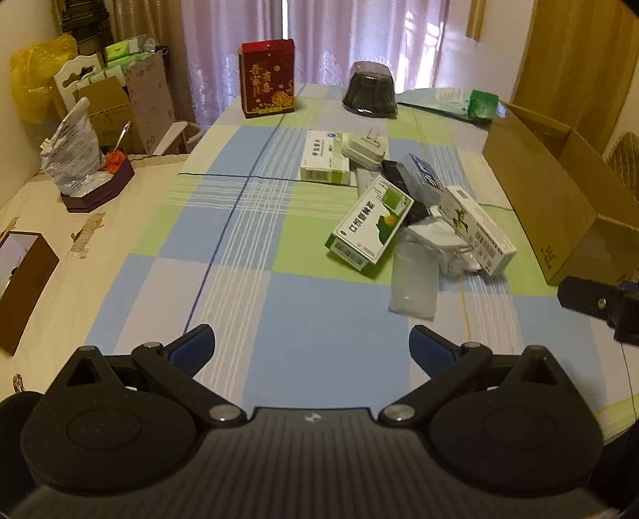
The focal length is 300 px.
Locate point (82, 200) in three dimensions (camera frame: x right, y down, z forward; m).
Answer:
(-0.760, -0.181, 0.755)

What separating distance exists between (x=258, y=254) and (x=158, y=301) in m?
0.127

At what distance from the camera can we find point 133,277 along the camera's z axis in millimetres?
308

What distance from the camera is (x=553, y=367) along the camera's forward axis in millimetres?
65

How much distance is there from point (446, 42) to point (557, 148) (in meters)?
1.046

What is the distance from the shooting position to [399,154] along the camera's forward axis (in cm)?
49.4

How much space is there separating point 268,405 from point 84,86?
126.2cm

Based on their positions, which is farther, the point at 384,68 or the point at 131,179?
the point at 131,179

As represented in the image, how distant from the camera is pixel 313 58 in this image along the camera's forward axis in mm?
1333

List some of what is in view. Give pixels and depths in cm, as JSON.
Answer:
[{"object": "checked blue-and-green tablecloth", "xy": [280, 311], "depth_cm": 29.1}]

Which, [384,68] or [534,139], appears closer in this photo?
[534,139]

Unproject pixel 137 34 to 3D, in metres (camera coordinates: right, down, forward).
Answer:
(-1.067, -1.342, 1.190)

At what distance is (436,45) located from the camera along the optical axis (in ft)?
3.761

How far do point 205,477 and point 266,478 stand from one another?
0.011 meters

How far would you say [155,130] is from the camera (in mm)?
1083

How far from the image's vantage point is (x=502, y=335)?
27.1cm

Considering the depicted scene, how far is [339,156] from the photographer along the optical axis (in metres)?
0.436

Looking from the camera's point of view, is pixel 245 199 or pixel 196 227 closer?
pixel 196 227
